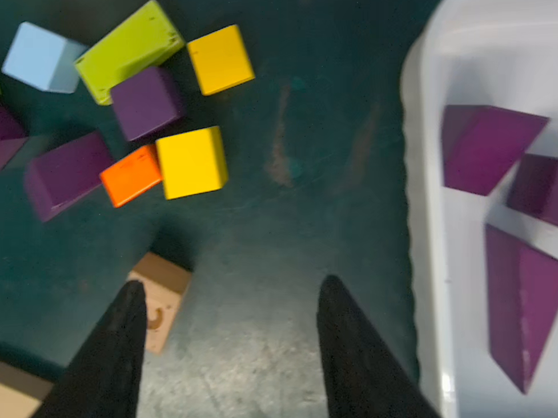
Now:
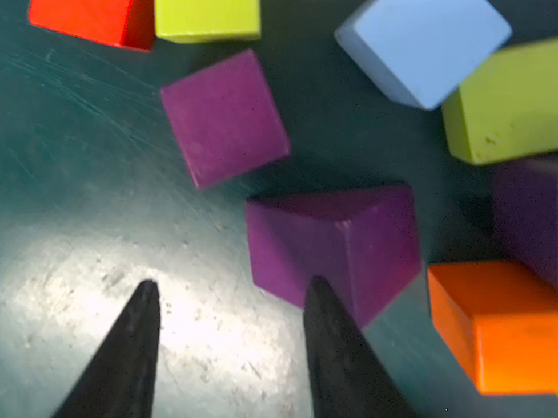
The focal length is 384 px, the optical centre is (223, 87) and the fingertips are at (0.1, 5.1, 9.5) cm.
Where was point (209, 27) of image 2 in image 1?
out of view
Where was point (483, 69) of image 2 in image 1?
[87, 59]
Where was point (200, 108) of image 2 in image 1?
out of view
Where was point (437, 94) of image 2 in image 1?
[70, 82]
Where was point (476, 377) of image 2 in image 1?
[112, 200]
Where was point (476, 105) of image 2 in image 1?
[92, 77]
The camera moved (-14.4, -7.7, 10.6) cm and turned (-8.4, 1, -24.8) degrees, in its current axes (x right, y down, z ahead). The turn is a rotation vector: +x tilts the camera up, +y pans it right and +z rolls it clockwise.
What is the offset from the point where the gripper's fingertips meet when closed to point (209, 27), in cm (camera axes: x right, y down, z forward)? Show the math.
In image 1: out of view, so can't triangulate
Estimated depth ≈ 10.8 cm
Right of the camera = (x - centre x) · depth / focal length = (209 - 223) · 10.8 / 384 = -0.4 cm
Down from the camera = (y - centre y) · depth / focal length = (27 - 87) · 10.8 / 384 = -1.7 cm
From the fingertips = (right, down, depth) - fingertips = (-0.4, -1.7, 10.8) - (0.1, 5.1, 9.5) = (-0.5, -6.8, 1.3) cm
Would closing now pinch that exact spot? no
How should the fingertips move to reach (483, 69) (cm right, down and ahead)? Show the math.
In image 1: (87, 59)
Lens distortion: small
Corrected for the turn = (87, 59) rotated by (8.4, -1, 24.8) degrees = (113, -56)
Shift in x = 113 - 483 = -370 px
Pixels from centre = 113 - 223 = -110 px
Depth = (focal length · move right - pixels from centre · move ahead) / shift = (384 · (-14.4) - (-110) · 10.6) / (-370) = (-5529.6 - (-1166)) / (-370) = -4363.6 / (-370) = 11.8 cm
Right of the camera = (x - centre x) · depth / focal length = (483 - 223) · 11.8 / 384 = 8.0 cm
Down from the camera = (y - centre y) · depth / focal length = (69 - 87) · 11.8 / 384 = -0.6 cm
From the fingertips = (right, down, depth) - fingertips = (8.0, -0.6, 11.8) - (0.1, 5.1, 9.5) = (7.9, -5.7, 2.3) cm
Would closing now pinch that exact spot? no
